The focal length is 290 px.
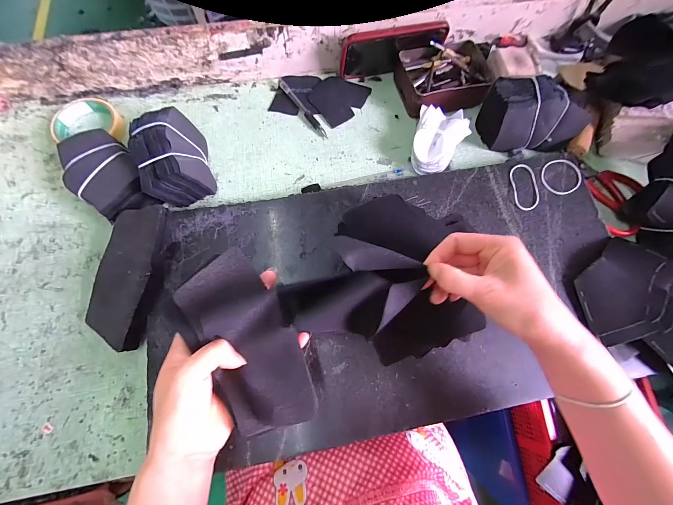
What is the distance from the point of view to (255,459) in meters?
0.296

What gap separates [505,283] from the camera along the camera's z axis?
0.757 ft

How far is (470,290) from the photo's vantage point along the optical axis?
0.234 meters

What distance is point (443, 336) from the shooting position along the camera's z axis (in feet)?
1.043

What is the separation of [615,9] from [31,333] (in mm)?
964

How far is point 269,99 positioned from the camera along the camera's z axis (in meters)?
0.470

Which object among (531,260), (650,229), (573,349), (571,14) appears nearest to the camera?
(573,349)

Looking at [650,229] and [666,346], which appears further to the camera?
[650,229]

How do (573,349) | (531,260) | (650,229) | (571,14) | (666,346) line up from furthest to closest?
1. (571,14)
2. (650,229)
3. (666,346)
4. (531,260)
5. (573,349)

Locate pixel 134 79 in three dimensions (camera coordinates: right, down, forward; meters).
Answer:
(-0.314, -0.269, 0.450)

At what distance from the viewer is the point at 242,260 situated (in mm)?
273

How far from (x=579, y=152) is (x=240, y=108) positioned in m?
0.520

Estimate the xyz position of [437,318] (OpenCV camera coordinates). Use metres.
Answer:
(0.112, 0.072, 0.320)

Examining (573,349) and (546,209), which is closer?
(573,349)

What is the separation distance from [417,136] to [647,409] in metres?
0.367

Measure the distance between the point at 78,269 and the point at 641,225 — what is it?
75.8 centimetres

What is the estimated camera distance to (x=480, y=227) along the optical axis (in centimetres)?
38.6

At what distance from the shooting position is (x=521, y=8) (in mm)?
447

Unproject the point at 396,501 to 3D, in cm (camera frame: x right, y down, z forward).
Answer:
(6.4, 26.4, 30.7)

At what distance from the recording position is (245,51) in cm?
43.7

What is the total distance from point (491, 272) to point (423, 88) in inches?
13.48

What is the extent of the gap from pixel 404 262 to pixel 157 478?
0.819 feet

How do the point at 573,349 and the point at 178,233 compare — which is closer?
the point at 573,349
